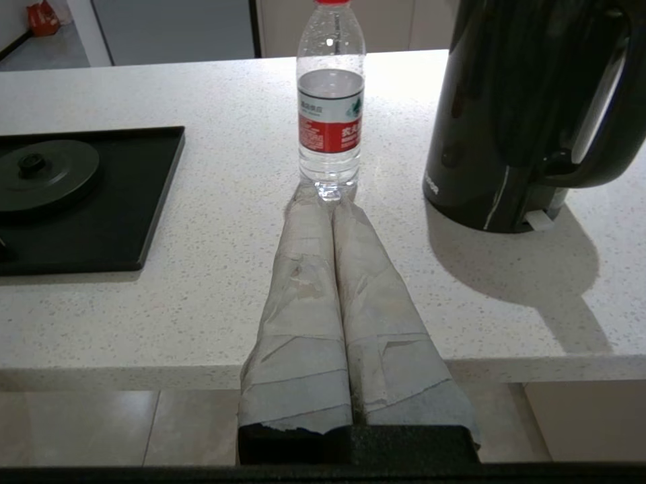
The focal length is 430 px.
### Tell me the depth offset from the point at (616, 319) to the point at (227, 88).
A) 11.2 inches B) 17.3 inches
A

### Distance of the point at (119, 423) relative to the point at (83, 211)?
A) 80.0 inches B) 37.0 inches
B

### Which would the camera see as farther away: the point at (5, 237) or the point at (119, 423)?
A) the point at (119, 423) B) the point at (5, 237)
A

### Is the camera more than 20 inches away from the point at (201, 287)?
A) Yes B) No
B

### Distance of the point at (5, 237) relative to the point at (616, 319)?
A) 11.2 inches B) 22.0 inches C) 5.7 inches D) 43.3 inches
B

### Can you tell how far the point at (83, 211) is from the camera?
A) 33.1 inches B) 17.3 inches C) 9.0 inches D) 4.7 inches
B

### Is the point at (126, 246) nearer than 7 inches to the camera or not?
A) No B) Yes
A

